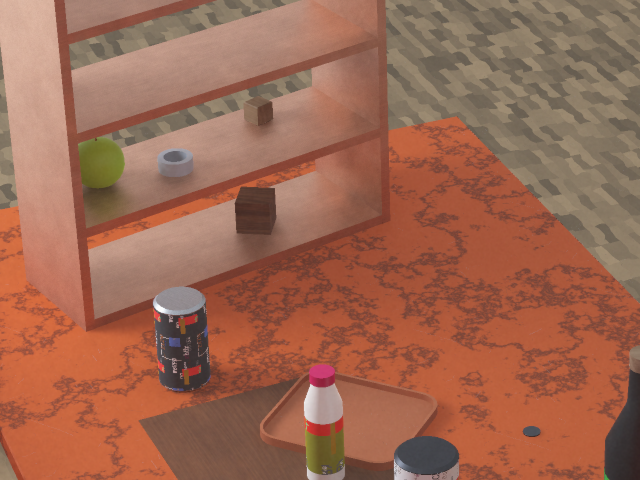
<question>Tell me the distance between the point at (241,310) and the tray at (364,419).</question>
<answer>~0.32 meters</answer>
<question>What's the distance to the can at (182,339) from the camera position?</question>
<answer>Approximately 2.99 meters.</answer>
<question>Which is the more distant of the point at (600,79) and the tray at (364,419)?</question>
<answer>Farther: the point at (600,79)</answer>
<question>How far is the cube at (255,210) from the point at (370,420)?</question>
<answer>approx 0.48 meters</answer>
